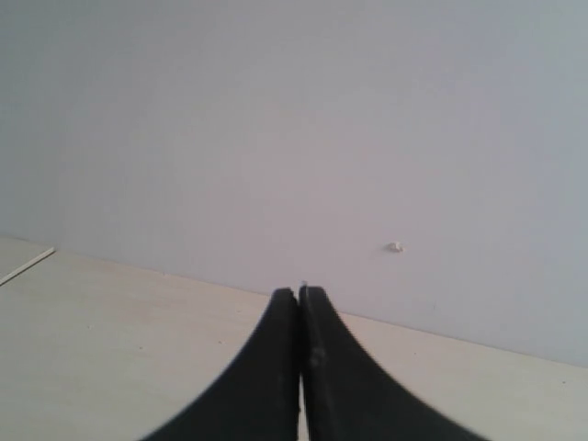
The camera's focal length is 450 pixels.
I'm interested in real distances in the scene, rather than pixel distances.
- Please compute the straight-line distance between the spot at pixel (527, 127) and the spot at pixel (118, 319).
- My estimate is 58.4 cm.
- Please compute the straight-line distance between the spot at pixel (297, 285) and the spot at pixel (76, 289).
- My estimate is 32.2 cm.
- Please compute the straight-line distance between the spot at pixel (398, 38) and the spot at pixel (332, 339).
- My estimate is 53.7 cm.
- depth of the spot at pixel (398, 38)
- Approximately 56.0 cm.
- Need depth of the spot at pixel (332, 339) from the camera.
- I'd say 8.8 cm.
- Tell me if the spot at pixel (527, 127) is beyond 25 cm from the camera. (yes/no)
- yes
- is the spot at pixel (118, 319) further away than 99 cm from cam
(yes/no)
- no
